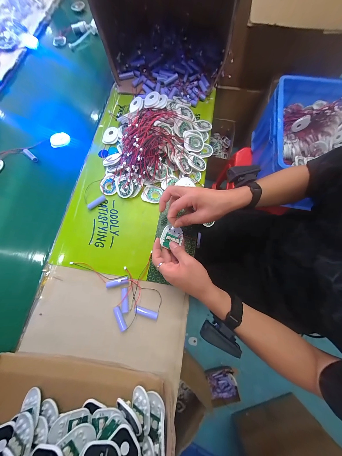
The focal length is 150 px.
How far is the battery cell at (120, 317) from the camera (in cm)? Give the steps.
Edges: (115, 306), (124, 331)
True size: about 5.6 cm
Size in the image = sqrt((124 - 115)^2 + (331 - 306)^2) = 27 px
Depth = focal length * true size / size in the image = 150 * 5.6 / 27 = 31.1 cm
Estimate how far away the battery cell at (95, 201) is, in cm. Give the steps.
Edges: (87, 208), (105, 197)
True size: about 5.4 cm
Size in the image = sqrt((105 - 87)^2 + (208 - 197)^2) = 21 px
Depth = focal length * true size / size in the image = 150 * 5.4 / 21 = 38.6 cm
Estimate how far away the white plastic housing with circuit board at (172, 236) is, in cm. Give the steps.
Edges: (169, 224), (169, 249)
True size: about 5.6 cm
Size in the image = 249 - 224 = 25 px
Depth = focal length * true size / size in the image = 150 * 5.6 / 25 = 33.6 cm
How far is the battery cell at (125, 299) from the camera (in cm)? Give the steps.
Edges: (125, 287), (125, 313)
True size: about 5.7 cm
Size in the image = 313 - 287 = 26 px
Depth = focal length * true size / size in the image = 150 * 5.7 / 26 = 32.9 cm
